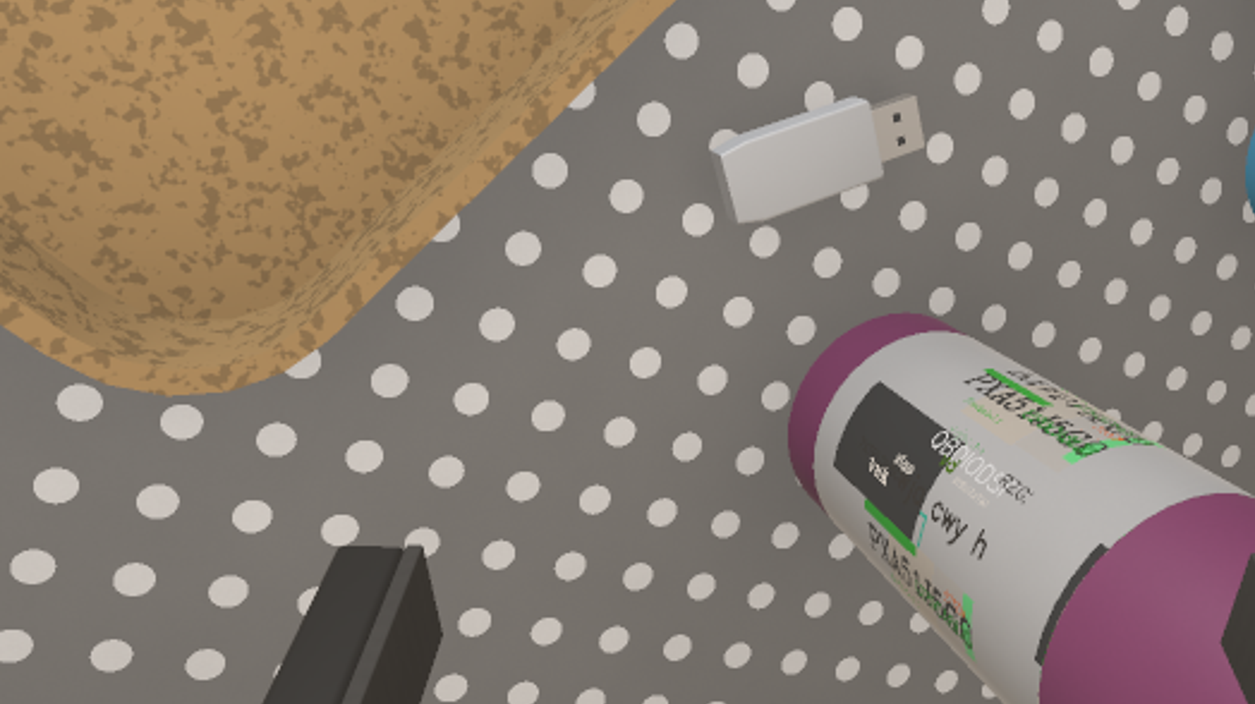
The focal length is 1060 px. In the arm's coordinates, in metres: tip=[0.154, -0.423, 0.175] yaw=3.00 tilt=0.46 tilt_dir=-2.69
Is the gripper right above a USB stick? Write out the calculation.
USB stick: at (813, 156)
Spot straight below the gripper: (596, 307)
Gap right in the image ≈ 0.046 m
Gap up in the image ≈ 0.031 m
Image right, in the arm's axes = (cos(yaw), sin(yaw)) = (cos(3.00), sin(3.00)) = (-0.990, 0.141)
Image up, in the arm's axes = (-sin(yaw), cos(yaw)) = (-0.141, -0.990)
Move = gap right · image right + gap up · image up = 0.046 · (-0.990, 0.141) + 0.031 · (-0.141, -0.990) = (-0.050, -0.024) m
New position = tip + move = (0.154, -0.423) + (-0.050, -0.024) = (0.104, -0.447) m
Length of the move = √((-0.050)² + (-0.024)²) = 0.055 m
Lined up (within 0.02 m)? 0.055 ≥ 0.02, so no
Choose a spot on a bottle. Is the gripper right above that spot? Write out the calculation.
Bottle: at (1090, 587)
Spot straight below the gripper: (596, 307)
Gap right in the image ≈ 0.051 m
Gap up in the image ≈ -0.020 m
Image right, in the arm's axes = (cos(yaw), sin(yaw)) = (cos(3.00), sin(3.00)) = (-0.990, 0.141)
Image up, in the arm's axes = (-sin(yaw), cos(yaw)) = (-0.141, -0.990)
Move = gap right · image right + gap up · image up = 0.051 · (-0.990, 0.141) + (-0.020) · (-0.141, -0.990) = (-0.048, 0.027) m
New position = tip + move = (0.154, -0.423) + (-0.048, 0.027) = (0.106, -0.396) m
Length of the move = √((-0.048)² + 0.027²) = 0.055 m
Lined up (within 0.02 m)? 0.055 ≥ 0.02, so no
